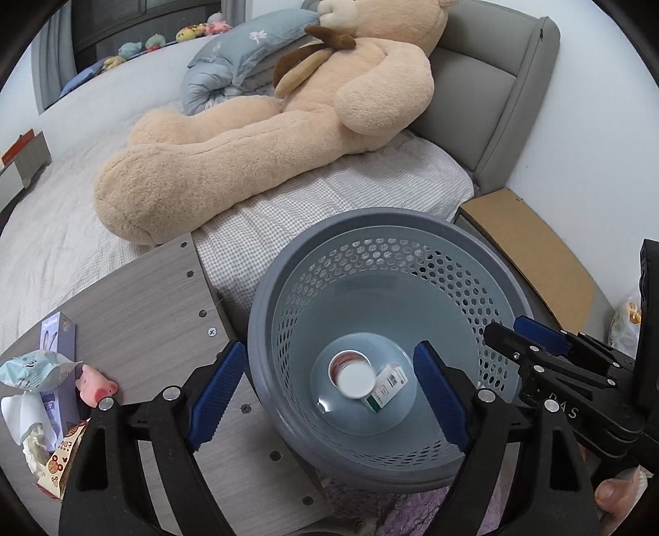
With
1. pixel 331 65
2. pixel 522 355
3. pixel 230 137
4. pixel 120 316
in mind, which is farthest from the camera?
pixel 331 65

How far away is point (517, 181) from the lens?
2.252 feet

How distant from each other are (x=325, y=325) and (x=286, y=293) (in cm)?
14.3

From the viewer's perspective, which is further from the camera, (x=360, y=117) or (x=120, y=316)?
(x=360, y=117)

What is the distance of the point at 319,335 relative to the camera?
1.167ft

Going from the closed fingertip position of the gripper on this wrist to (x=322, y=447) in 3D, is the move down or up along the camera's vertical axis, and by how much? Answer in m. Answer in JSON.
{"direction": "down", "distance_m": 0.072}

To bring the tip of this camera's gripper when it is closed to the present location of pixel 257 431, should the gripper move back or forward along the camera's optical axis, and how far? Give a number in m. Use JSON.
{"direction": "forward", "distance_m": 0.026}

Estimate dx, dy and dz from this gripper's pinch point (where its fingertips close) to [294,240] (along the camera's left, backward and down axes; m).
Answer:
(0.032, -0.097, -0.067)

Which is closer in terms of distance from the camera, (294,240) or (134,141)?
(294,240)

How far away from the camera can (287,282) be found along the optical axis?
0.732ft

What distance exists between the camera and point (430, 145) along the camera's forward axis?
2.252 feet

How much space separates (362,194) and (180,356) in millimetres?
448

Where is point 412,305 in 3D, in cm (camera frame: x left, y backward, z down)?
(-11.9, -34.8, 4.2)

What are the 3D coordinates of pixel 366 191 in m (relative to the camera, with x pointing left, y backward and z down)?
(-0.078, -0.514, -0.181)

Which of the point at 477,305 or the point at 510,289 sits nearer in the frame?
the point at 510,289

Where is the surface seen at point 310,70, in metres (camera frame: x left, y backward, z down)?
(0.050, -0.496, -0.534)

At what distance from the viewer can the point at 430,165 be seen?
605 mm

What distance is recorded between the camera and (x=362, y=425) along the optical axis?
336 mm

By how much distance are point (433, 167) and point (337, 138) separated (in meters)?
0.295

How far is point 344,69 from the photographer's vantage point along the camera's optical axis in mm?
465

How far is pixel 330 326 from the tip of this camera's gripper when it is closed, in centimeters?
24.0

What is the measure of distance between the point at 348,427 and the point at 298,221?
35.1cm

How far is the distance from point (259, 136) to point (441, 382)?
46.9 cm

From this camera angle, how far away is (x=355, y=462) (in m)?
0.130

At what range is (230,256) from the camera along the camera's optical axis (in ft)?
1.265

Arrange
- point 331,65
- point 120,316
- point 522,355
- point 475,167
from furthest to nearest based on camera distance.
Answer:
point 475,167, point 331,65, point 120,316, point 522,355

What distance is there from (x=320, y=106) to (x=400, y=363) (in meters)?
0.572
